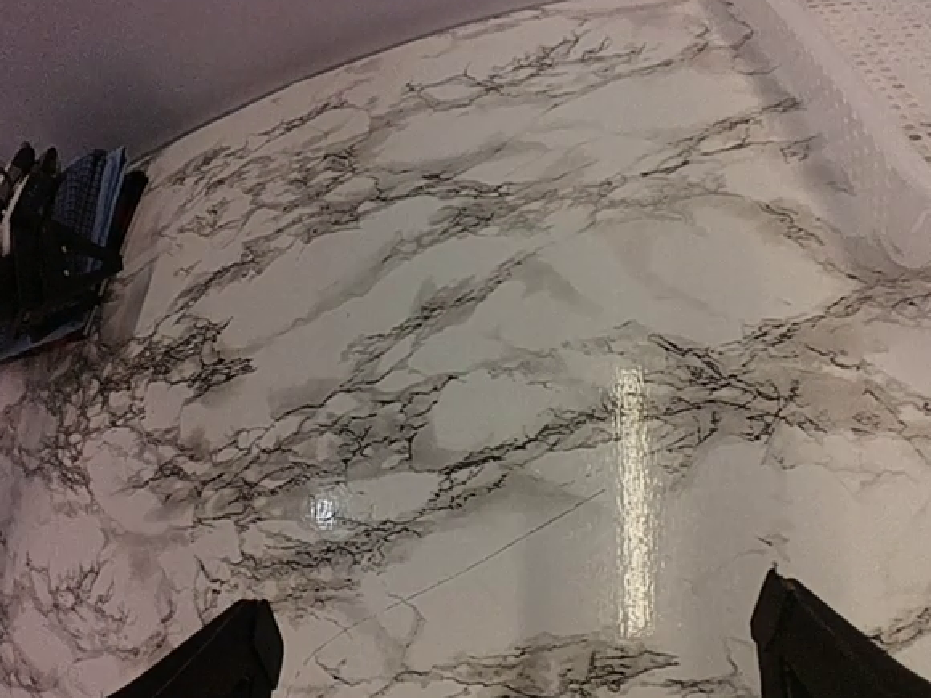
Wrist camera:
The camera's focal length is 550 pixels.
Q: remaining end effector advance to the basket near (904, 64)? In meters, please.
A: 0.279 meters
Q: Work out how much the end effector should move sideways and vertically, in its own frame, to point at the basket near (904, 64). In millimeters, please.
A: 286 millimeters to the right; 151 millimeters up
